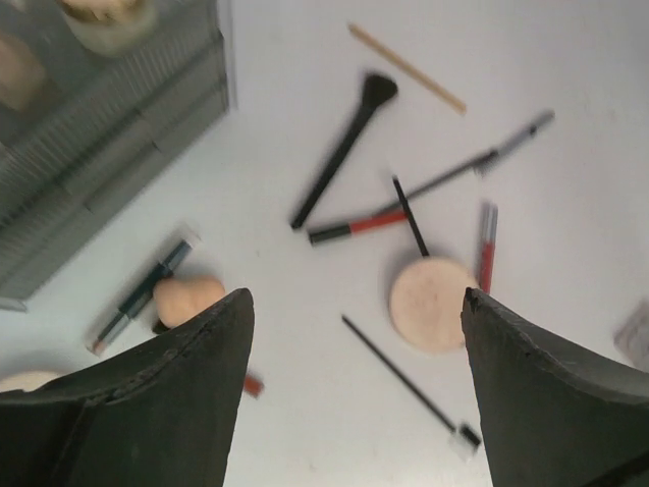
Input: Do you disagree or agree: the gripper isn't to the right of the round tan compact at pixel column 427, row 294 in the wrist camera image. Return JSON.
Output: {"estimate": "agree"}
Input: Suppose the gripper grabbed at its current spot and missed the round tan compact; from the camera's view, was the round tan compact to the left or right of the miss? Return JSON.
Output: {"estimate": "right"}
